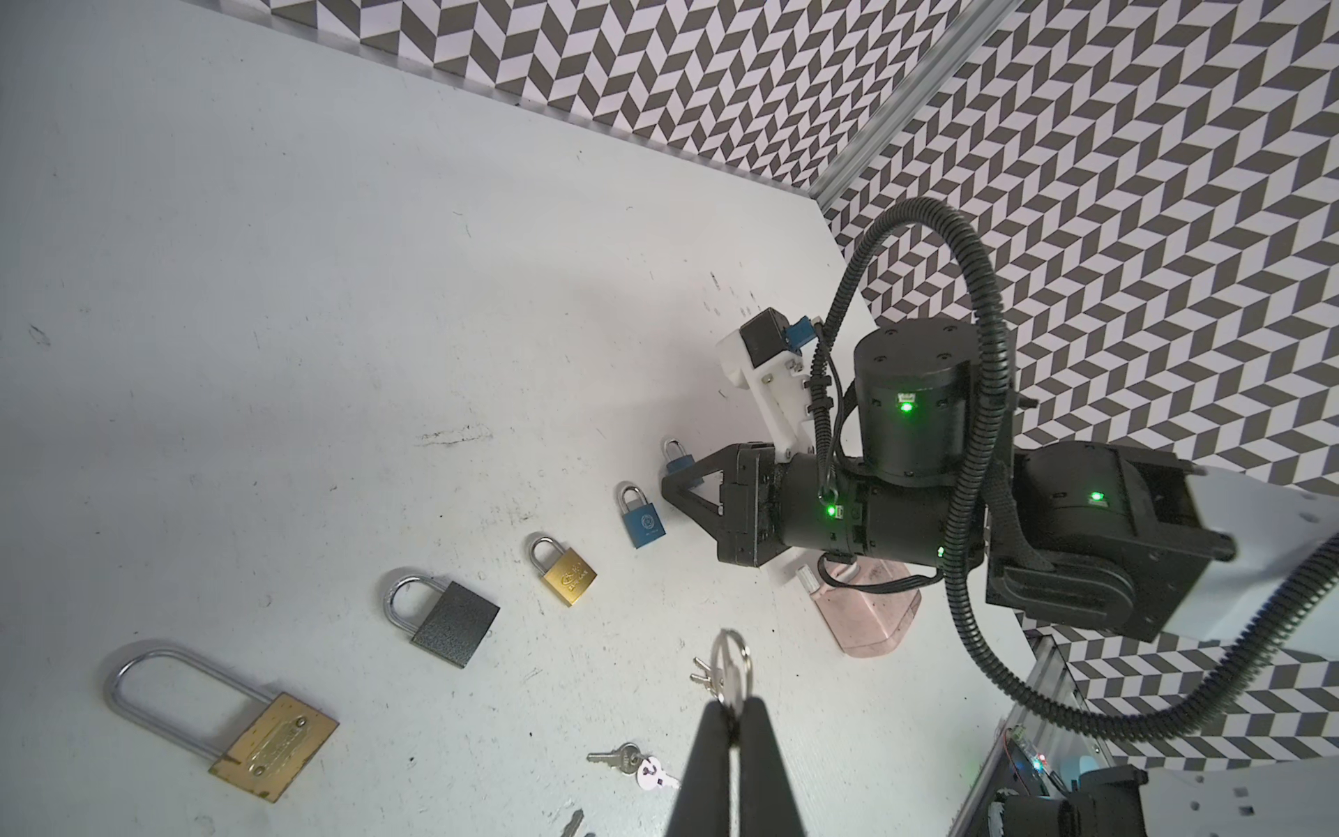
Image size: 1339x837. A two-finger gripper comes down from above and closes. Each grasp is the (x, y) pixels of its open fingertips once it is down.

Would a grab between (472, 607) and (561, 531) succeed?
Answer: No

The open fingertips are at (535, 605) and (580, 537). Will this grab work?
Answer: Yes

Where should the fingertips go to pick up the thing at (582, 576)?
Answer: [[529, 598], [580, 538]]

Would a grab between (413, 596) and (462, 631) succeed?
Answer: No

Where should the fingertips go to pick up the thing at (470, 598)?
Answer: [[400, 668], [469, 566]]

